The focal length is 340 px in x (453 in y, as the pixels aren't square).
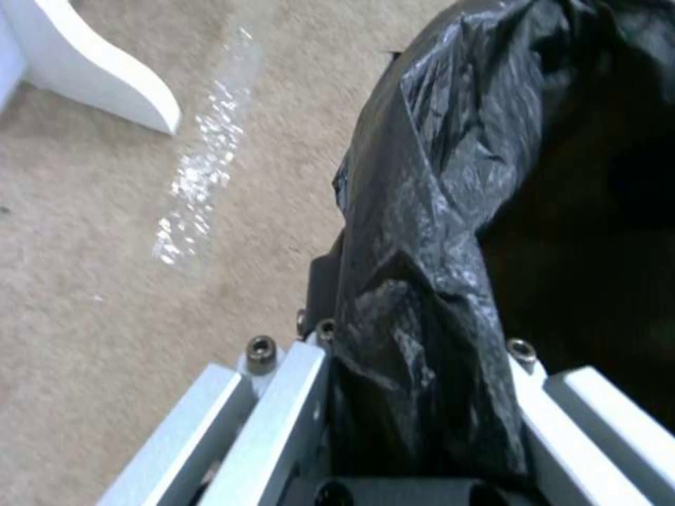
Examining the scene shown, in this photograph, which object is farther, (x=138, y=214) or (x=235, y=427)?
(x=138, y=214)

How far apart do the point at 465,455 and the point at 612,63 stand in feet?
0.489

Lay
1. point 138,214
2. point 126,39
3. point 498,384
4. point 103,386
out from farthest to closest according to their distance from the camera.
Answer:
point 126,39
point 138,214
point 103,386
point 498,384

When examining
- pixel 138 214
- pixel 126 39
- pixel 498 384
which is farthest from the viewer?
pixel 126 39

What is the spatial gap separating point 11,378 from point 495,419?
0.386 meters

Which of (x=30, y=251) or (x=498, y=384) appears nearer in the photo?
(x=498, y=384)

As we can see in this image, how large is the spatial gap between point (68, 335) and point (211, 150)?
198mm

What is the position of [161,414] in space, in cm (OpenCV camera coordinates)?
(-16.0, 11.1, 30.9)

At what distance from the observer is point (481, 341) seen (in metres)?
0.077

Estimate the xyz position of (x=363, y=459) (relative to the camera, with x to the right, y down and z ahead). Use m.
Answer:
(0.007, 0.042, 0.091)

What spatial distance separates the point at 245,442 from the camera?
0.239ft

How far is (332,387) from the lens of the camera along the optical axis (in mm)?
96

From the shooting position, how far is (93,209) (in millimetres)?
348

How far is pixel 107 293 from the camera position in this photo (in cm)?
32.8

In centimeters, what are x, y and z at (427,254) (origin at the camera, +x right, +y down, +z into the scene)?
(2.2, 0.1, 8.4)

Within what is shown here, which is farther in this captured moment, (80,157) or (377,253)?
(80,157)

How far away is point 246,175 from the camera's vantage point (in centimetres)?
39.9

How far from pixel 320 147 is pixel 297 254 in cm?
11.5

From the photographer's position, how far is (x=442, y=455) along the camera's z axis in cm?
8.2

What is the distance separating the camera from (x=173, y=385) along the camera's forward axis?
317 mm

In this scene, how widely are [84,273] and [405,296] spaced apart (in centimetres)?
35.8

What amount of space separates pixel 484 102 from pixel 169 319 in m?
0.318

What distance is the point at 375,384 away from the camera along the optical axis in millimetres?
85
